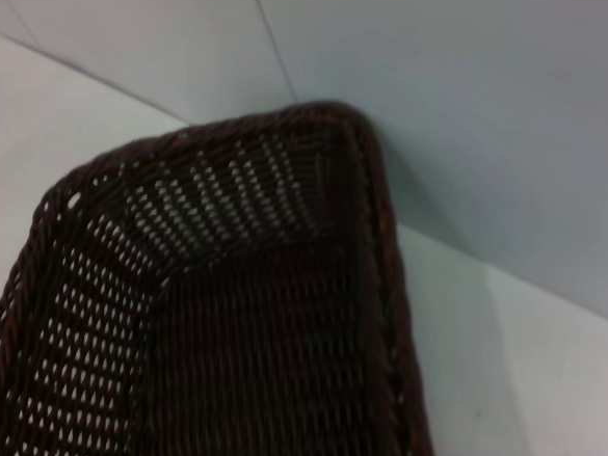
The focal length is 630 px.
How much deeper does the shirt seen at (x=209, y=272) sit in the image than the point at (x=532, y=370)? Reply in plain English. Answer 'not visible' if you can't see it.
not visible
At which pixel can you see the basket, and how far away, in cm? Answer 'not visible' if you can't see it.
(x=223, y=328), 38.8 cm
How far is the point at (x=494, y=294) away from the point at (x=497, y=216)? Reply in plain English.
They're about 6.0 cm apart.
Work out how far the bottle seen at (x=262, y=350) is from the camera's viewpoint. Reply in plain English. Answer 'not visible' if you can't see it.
not visible
